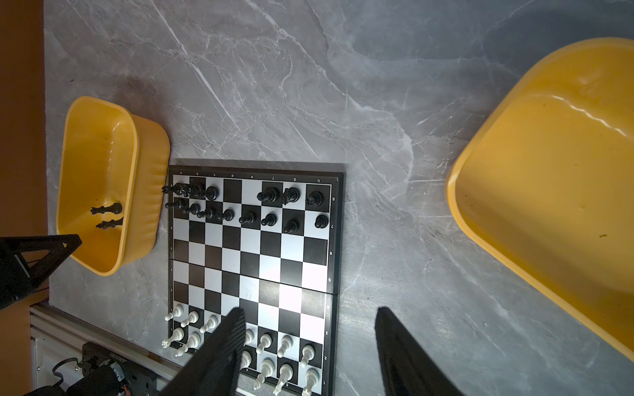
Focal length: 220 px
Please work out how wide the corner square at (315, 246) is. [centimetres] 3.0cm
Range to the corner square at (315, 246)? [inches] 11.1in
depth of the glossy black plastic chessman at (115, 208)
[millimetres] 406mm
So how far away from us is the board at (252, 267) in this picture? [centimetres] 31.4cm
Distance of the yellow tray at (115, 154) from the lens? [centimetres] 40.8cm
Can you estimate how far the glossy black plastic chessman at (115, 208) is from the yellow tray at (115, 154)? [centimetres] 9.2cm
